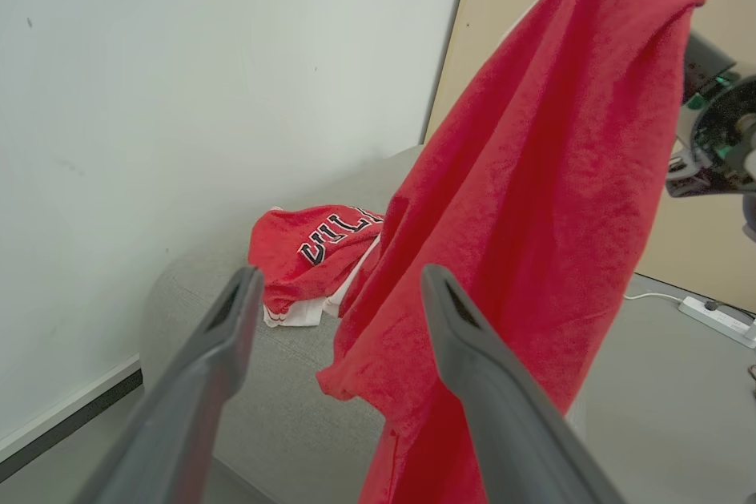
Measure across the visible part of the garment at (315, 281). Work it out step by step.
True size: about 14.9 cm
Edge pixels: (314, 208), (317, 324)
Size in the image = sqrt((317 - 314)^2 + (324 - 208)^2) = 116 px
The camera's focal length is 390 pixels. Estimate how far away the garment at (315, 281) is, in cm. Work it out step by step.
Depth = focal length * true size / size in the image = 390 * 14.9 / 116 = 50.1 cm
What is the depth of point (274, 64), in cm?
75.5
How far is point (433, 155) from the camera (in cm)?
20.7
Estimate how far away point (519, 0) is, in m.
1.35
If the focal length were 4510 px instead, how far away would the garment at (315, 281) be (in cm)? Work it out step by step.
Depth = focal length * true size / size in the image = 4510 * 14.9 / 116 = 579.3 cm
